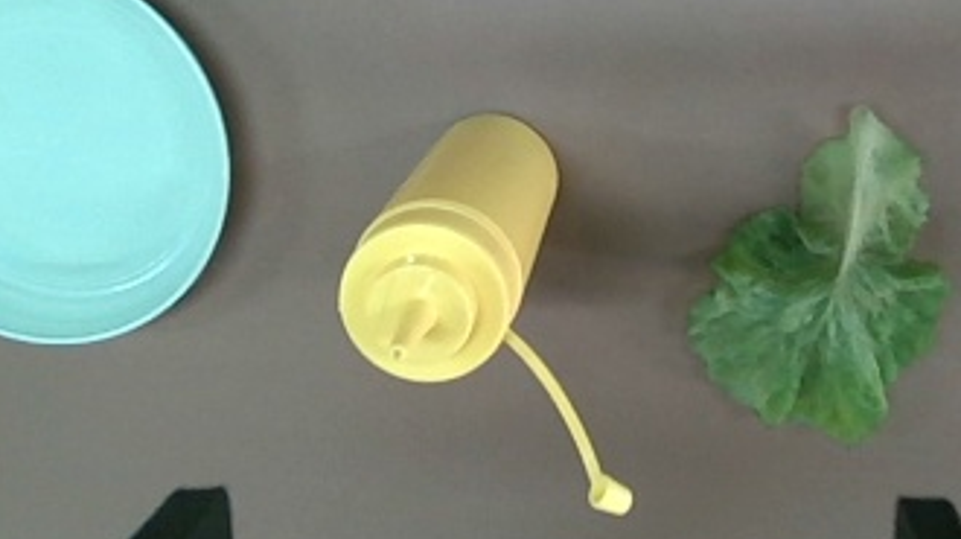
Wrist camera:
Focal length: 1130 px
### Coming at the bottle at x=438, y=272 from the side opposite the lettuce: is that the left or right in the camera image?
left

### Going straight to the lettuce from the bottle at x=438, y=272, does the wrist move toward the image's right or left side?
right

